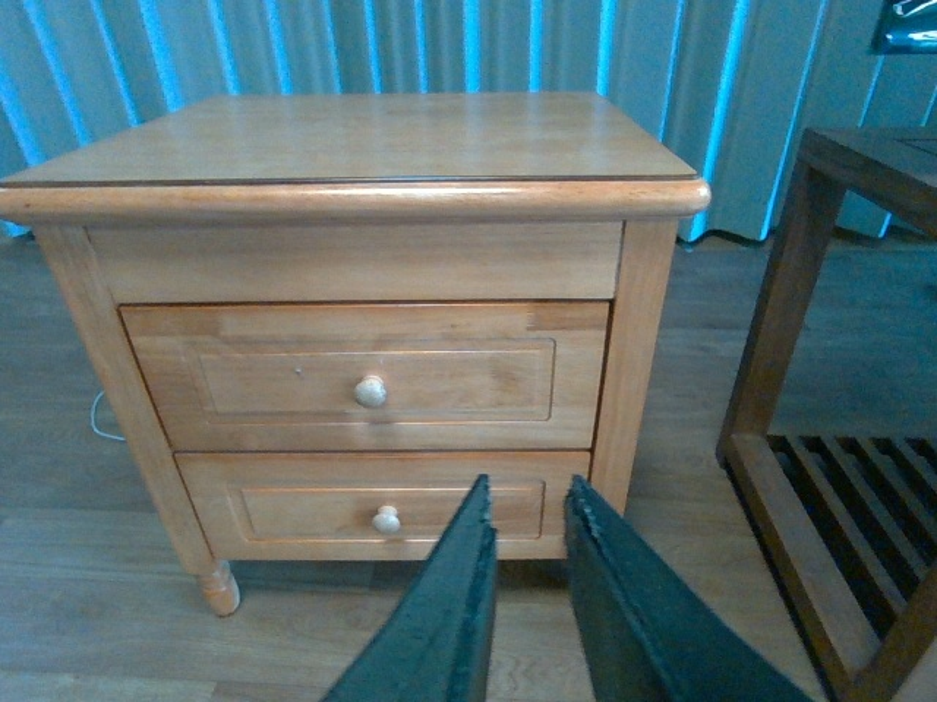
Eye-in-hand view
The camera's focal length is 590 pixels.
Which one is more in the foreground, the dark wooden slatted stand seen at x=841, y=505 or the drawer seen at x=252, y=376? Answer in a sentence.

Between the dark wooden slatted stand seen at x=841, y=505 and the drawer seen at x=252, y=376, the lens is nearest to the drawer.

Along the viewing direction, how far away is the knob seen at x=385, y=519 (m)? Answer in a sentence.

The knob seen at x=385, y=519 is at a depth of 0.54m.

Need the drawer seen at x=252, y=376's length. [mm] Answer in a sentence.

End to end, the drawer seen at x=252, y=376 spans about 367mm.

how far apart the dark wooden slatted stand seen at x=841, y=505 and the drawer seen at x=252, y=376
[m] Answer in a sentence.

The direct distance between the dark wooden slatted stand seen at x=841, y=505 and the drawer seen at x=252, y=376 works out to 0.71m.

